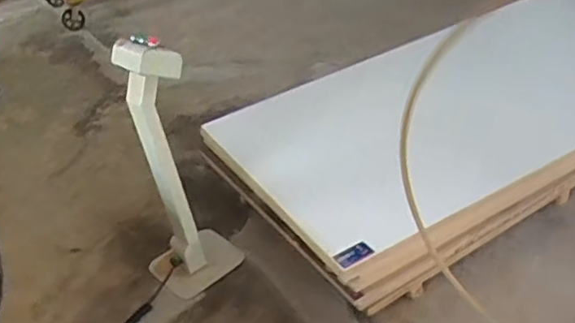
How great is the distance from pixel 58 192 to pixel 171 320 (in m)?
1.043

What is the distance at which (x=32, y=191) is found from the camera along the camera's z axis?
2664 mm

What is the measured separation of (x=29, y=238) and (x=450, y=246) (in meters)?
1.757

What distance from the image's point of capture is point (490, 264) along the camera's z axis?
6.830ft

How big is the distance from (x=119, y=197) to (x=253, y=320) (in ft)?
3.516

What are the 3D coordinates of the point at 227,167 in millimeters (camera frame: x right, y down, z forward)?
(-244, 25, 2345)

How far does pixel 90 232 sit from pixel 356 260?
4.182 feet

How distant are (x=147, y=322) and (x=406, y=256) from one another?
88.4 cm

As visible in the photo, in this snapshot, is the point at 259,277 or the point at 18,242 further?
the point at 18,242

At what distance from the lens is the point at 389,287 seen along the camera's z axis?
5.992 feet

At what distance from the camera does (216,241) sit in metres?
2.139

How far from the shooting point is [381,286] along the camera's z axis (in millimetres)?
1825

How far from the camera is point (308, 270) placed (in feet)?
6.789

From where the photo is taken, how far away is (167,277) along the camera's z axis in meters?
2.036

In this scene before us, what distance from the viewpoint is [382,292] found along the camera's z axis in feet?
5.989

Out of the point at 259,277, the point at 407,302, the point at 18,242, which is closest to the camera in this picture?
the point at 407,302

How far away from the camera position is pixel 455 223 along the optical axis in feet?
6.573

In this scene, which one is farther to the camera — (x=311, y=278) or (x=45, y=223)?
(x=45, y=223)

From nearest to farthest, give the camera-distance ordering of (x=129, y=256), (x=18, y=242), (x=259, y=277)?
1. (x=259, y=277)
2. (x=129, y=256)
3. (x=18, y=242)

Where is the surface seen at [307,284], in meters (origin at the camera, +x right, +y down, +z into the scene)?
(0.071, 0.428, 2.016)

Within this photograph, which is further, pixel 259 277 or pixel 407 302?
pixel 259 277

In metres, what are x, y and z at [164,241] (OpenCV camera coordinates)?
(-0.472, 0.308, 2.220)

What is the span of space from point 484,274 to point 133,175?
5.136ft
